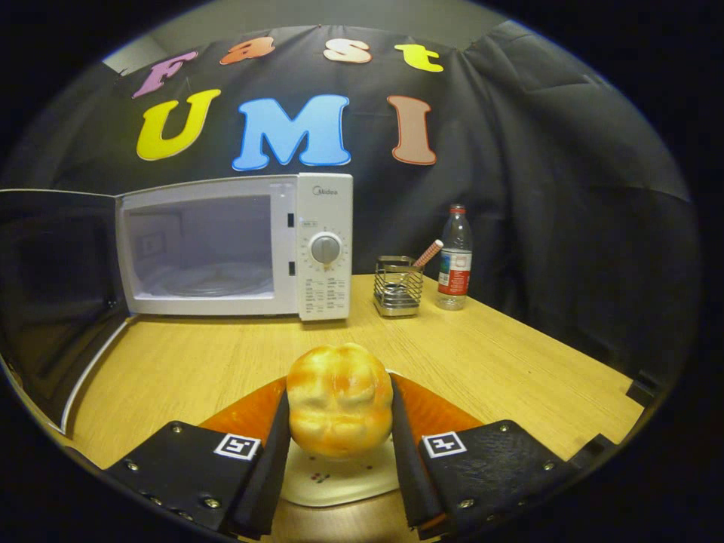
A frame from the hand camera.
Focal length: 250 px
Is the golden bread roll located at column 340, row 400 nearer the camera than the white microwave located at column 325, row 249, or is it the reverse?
golden bread roll

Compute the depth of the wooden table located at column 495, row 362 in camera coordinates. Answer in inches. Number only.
10.7

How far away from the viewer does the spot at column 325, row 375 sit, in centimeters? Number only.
11.2

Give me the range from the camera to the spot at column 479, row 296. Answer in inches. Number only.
28.5

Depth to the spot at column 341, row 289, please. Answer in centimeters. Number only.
36.7

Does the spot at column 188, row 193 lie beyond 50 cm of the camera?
No.

